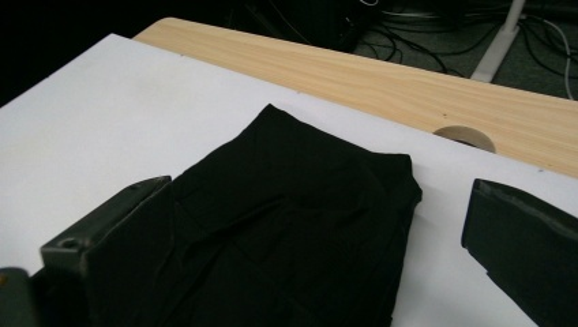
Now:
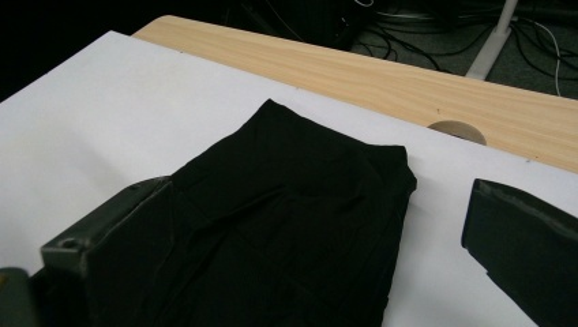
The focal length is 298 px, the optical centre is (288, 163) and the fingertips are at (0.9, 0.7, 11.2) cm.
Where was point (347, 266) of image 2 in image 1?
[349, 284]
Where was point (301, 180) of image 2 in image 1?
[302, 190]
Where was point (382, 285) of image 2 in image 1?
[385, 305]
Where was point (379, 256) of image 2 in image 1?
[382, 273]
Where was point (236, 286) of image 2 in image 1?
[233, 303]
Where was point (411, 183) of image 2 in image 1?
[415, 194]
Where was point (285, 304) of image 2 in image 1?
[283, 324]
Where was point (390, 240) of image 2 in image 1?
[394, 256]
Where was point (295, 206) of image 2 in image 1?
[294, 218]
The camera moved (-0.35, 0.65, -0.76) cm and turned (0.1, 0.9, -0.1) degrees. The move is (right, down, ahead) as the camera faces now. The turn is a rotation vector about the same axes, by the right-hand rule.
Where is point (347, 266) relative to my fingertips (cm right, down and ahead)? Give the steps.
Match in image 1: (349, 284)
Lens distortion: small
Corrected for the turn = (349, 284) rotated by (-0.1, -0.9, 0.1) degrees = (344, 284)
Disparity in y = 284 − 266 = 18 px
Pixels from centre = 284 − 163 = 121 px
Depth = (focal length × move down − pixels from centre × move ahead) ÷ disparity = (298 × 0.65 − 121 × (-0.76)) ÷ 18 = (193.7 − (-91.96)) ÷ 18 = 285.66 ÷ 18 = 15.9 cm
Right of the camera = (x − centre x) × depth ÷ focal length = (347 − 288) × 15.9 ÷ 298 = 3.1 cm
Down from the camera = (y − centre y) × depth ÷ focal length = (266 − 163) × 15.9 ÷ 298 = 5.5 cm
From the fingertips = (right, down, depth) − fingertips = (3.1, 5.5, 15.9) − (0.9, 0.7, 11.2) = (2.2, 4.8, 4.7) cm
Between the fingers? no
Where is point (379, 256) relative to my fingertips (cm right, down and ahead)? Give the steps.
Match in image 1: (382, 273)
Lens distortion: small
Corrected for the turn = (382, 273) rotated by (-0.1, -0.9, 0.1) degrees = (377, 273)
Disparity in y = 273 − 256 = 17 px
Pixels from centre = 273 − 163 = 110 px
Depth = (focal length × move down − pixels from centre × move ahead) ÷ disparity = (298 × 0.65 − 110 × (-0.76)) ÷ 17 = (193.7 − (-83.6)) ÷ 17 = 277.3 ÷ 17 = 16.3 cm
Right of the camera = (x − centre x) × depth ÷ focal length = (379 − 288) × 16.3 ÷ 298 = 5.0 cm
Down from the camera = (y − centre y) × depth ÷ focal length = (256 − 163) × 16.3 ÷ 298 = 5.1 cm
From the fingertips = (right, down, depth) − fingertips = (5.0, 5.1, 16.3) − (0.9, 0.7, 11.2) = (4.1, 4.4, 5.1) cm
Between the fingers? no
